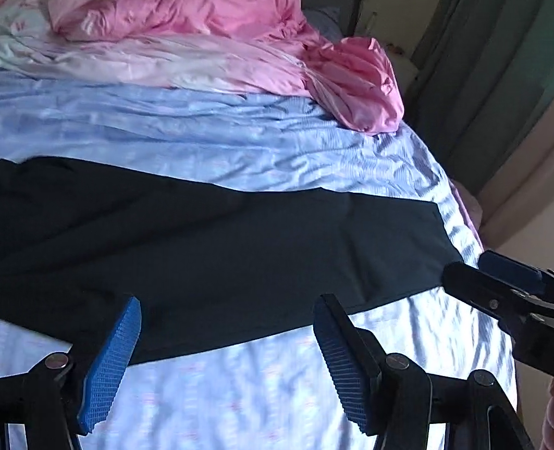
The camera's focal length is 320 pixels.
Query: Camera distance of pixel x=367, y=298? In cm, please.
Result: 50.3 cm.
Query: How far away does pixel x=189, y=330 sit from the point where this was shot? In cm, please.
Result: 37.1 cm.
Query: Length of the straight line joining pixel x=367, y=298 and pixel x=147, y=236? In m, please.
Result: 0.358 m.
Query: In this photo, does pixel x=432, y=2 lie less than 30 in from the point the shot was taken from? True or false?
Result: False.
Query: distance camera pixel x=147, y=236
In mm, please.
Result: 421 mm.
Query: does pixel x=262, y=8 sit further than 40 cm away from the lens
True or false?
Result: True.
